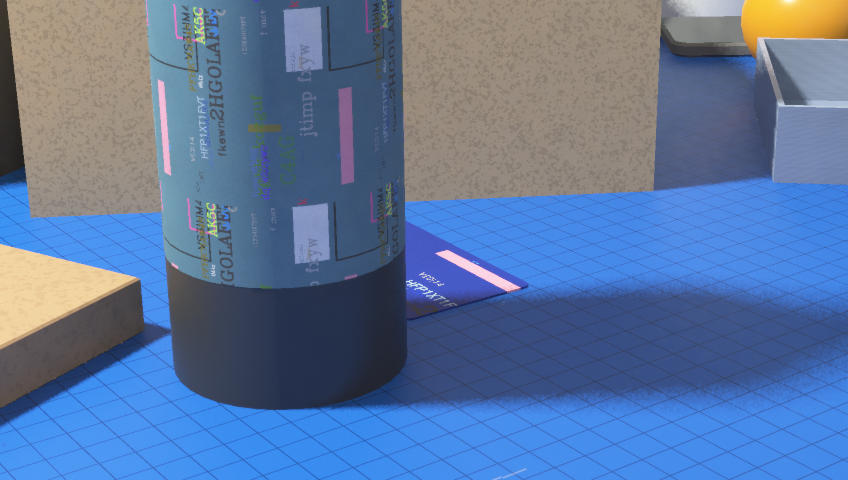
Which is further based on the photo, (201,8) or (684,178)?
(684,178)

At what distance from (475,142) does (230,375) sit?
0.672 feet

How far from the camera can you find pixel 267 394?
0.46 metres

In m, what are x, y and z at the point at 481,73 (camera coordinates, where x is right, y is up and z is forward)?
(0.023, 0.068, 0.622)

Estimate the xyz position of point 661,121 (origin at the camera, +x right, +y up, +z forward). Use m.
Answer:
(0.116, 0.058, 0.744)

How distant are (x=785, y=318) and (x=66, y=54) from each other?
0.29m

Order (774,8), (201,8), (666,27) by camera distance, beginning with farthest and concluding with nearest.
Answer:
(666,27) → (774,8) → (201,8)

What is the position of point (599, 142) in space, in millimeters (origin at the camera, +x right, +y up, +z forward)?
(73, 41, 637)

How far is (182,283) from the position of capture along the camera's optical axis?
463 millimetres

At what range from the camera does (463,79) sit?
2.040 ft

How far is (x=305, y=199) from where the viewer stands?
0.44 meters

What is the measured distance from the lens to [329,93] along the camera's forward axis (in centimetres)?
43.1

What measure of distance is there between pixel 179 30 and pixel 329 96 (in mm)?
46

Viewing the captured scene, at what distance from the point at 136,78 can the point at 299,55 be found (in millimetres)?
202

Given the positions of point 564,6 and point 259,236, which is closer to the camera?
point 259,236

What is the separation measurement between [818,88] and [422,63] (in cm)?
24.5

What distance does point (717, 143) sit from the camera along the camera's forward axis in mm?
709

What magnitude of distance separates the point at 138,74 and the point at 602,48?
188 mm

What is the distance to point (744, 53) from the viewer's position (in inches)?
33.83

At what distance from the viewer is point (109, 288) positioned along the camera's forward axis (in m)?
0.50

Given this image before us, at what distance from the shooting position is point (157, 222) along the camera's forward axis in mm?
618

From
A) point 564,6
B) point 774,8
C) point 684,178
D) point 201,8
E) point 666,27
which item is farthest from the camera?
point 666,27
